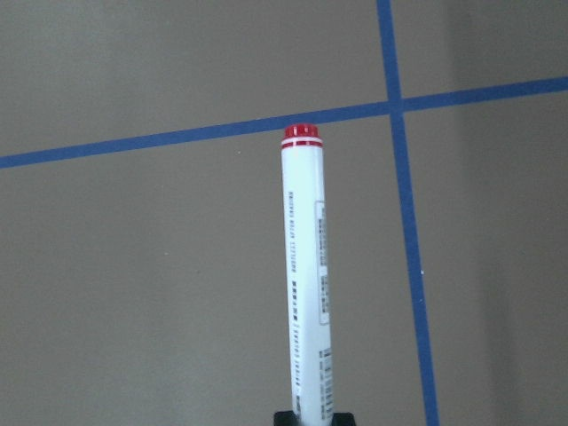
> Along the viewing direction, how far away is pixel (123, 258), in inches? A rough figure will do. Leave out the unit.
14
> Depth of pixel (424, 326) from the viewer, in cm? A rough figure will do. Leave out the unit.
32
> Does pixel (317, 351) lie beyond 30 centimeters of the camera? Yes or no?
no
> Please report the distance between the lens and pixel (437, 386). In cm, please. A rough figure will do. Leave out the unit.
32
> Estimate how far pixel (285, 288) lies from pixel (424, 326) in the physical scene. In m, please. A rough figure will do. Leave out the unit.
0.11
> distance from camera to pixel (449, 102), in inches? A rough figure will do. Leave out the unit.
12
